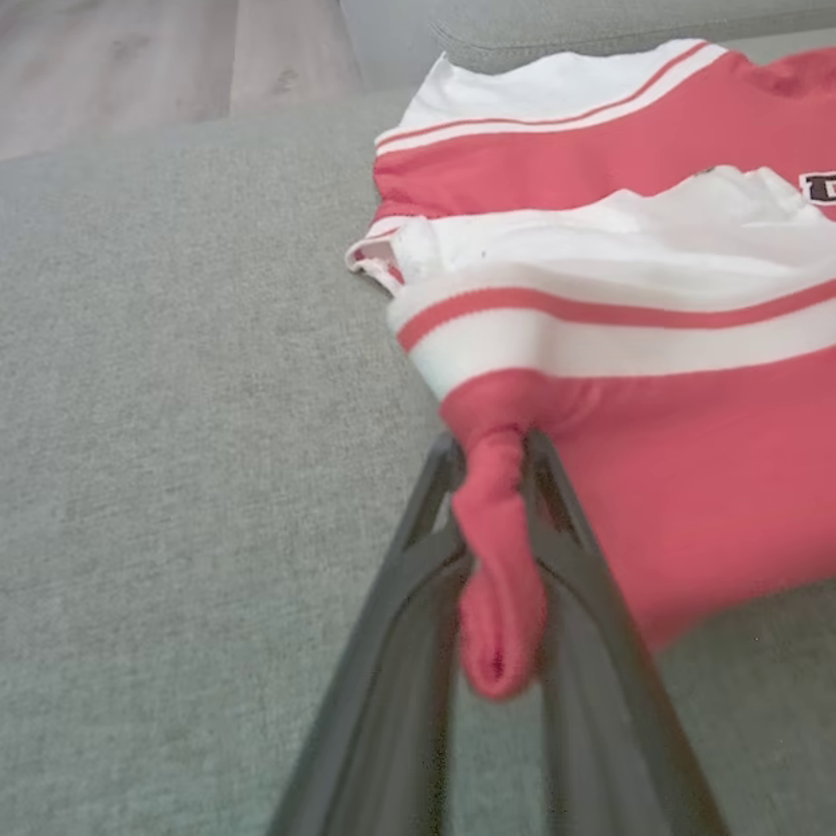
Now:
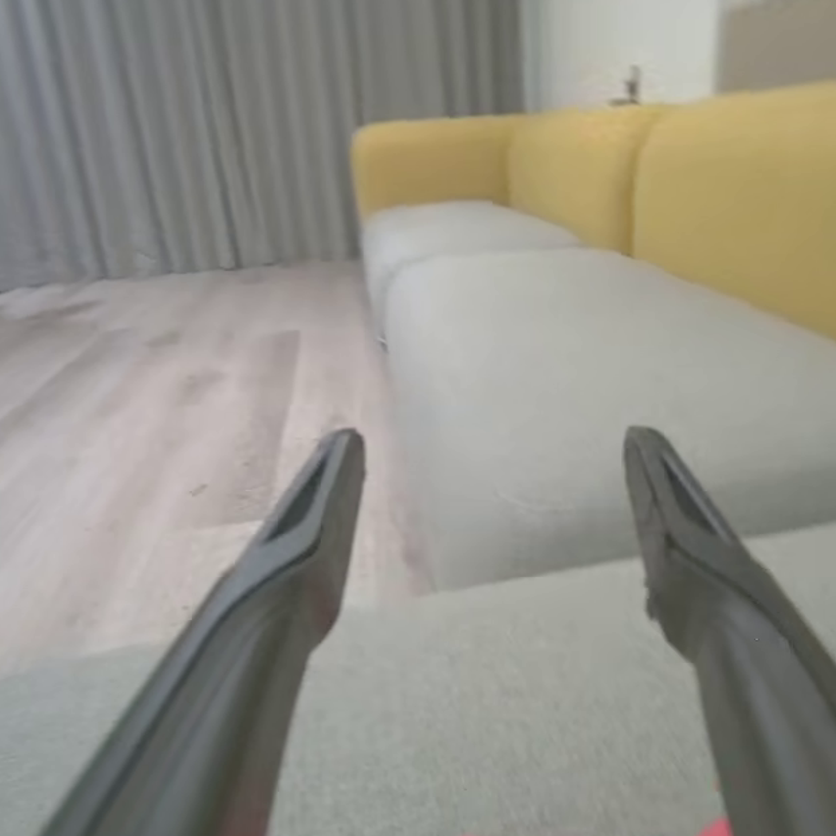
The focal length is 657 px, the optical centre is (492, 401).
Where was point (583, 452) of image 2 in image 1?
out of view
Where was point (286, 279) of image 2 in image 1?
out of view
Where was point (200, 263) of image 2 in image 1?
out of view
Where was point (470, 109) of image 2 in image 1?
out of view
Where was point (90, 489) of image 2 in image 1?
[31, 152]
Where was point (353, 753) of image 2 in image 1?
[290, 151]
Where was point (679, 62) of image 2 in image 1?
out of view
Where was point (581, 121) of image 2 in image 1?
out of view
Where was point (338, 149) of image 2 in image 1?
out of view
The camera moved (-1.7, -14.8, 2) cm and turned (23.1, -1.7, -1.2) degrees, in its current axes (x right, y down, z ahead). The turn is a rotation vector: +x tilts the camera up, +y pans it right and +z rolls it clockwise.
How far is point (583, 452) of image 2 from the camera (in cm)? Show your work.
In image 1: out of view, so can't triangulate
Depth ≈ 60.0 cm
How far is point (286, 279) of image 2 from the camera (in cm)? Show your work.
In image 1: out of view, so can't triangulate
Depth ≈ 310.9 cm
